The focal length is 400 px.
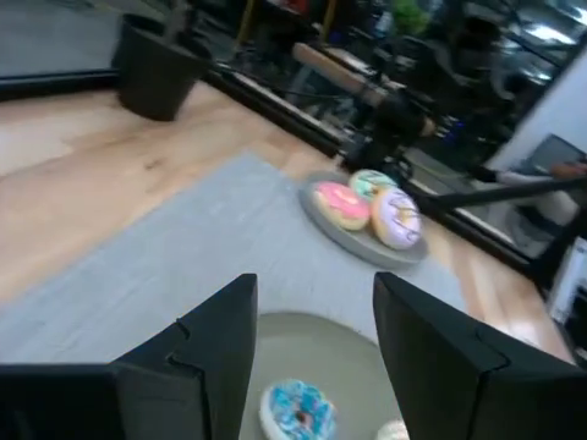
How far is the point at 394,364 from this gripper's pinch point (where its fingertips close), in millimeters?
28

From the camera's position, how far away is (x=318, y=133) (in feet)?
2.475

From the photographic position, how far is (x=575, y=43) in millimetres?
3897

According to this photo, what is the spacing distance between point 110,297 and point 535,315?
1.973 feet

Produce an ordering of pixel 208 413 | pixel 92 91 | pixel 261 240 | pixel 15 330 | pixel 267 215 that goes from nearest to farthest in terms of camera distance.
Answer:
pixel 208 413 < pixel 15 330 < pixel 261 240 < pixel 267 215 < pixel 92 91

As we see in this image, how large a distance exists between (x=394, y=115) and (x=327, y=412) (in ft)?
1.779

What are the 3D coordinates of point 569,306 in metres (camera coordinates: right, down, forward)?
(0.445, 0.139, 0.644)

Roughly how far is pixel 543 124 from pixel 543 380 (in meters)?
4.739

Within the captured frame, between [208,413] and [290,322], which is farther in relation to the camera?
[290,322]

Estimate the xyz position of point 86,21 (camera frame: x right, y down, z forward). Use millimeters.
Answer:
(-1894, -1815, 3550)

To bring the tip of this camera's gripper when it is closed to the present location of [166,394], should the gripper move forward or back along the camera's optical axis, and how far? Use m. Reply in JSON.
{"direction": "back", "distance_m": 0.065}

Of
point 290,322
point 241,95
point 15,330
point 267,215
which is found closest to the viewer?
point 15,330

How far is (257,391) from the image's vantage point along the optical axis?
25.5 cm

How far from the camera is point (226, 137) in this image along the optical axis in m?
0.592

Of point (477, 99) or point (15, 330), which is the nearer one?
point (15, 330)

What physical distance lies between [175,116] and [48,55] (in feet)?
8.881

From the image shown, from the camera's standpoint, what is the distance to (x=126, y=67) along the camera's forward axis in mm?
483

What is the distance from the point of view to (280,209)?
1.602ft

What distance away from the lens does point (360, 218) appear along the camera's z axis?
1.657 ft

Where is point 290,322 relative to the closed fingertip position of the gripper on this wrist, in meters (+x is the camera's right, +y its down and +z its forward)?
(-0.010, 0.058, 0.193)

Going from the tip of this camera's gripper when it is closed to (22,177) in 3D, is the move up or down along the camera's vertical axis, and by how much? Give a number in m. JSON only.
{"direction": "up", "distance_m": 0.055}

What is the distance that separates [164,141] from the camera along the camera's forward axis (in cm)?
48.7

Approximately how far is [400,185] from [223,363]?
71.3 centimetres

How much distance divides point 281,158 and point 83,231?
372mm

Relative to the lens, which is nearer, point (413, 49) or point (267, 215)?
point (267, 215)

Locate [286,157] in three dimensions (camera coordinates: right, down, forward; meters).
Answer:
(-0.011, -0.102, 0.643)

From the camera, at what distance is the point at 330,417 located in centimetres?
24.8
